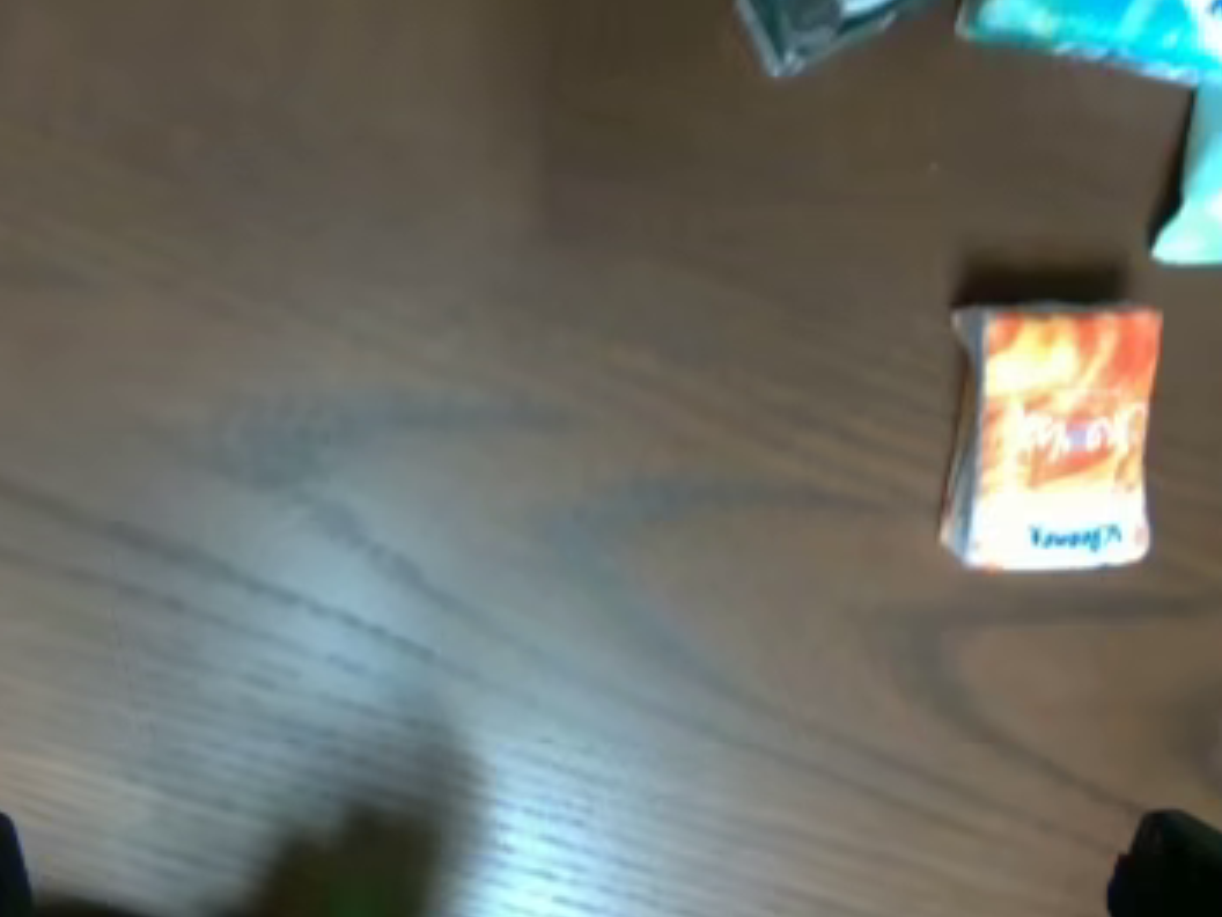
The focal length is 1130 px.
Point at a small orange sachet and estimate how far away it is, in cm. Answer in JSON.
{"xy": [1050, 460], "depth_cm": 30.8}
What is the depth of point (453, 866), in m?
0.357
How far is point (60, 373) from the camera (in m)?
0.330
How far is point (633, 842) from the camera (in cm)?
35.7
